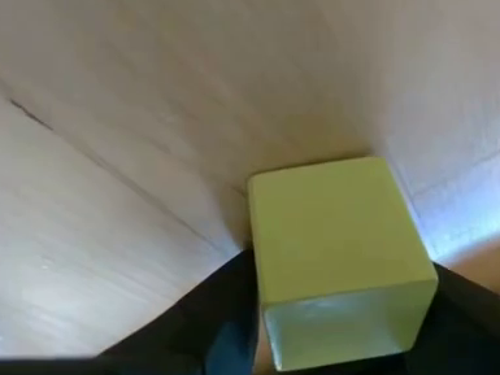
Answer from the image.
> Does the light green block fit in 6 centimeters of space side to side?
yes
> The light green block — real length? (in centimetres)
4.2 centimeters
